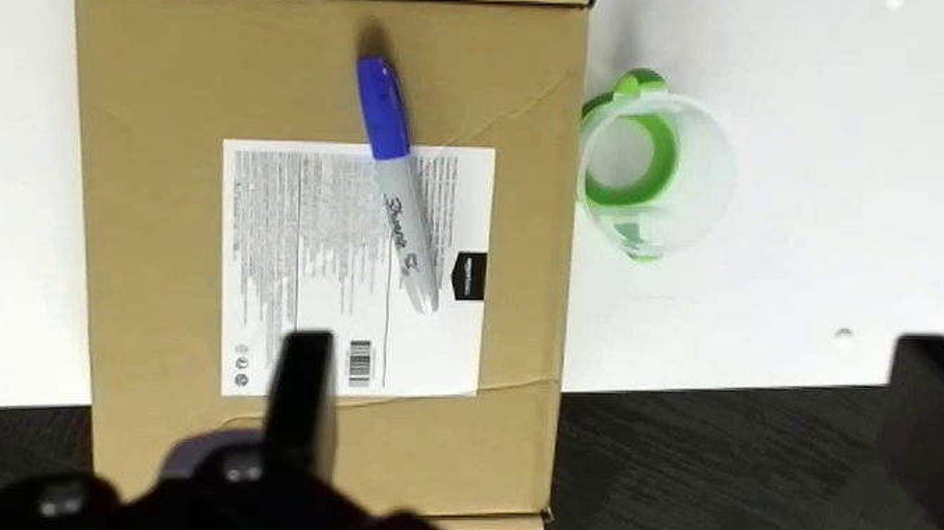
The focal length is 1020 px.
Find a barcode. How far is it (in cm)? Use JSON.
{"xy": [363, 345], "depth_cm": 55.0}
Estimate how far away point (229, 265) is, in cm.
52.7
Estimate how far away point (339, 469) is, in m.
0.568
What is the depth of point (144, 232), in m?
0.515
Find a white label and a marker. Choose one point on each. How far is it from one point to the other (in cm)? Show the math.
White label: at (307, 229), depth ≈ 52.8 cm
Marker: at (381, 101), depth ≈ 49.7 cm
Offset across the image ≈ 7.3 cm
Depth offset = 52.8 - 49.7 = 3.1 cm
Total distance = √(offset across the image² + depth offset²) = √(7.3² + 3.1²) = 7.9 cm
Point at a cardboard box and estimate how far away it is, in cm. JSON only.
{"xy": [221, 52], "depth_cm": 49.7}
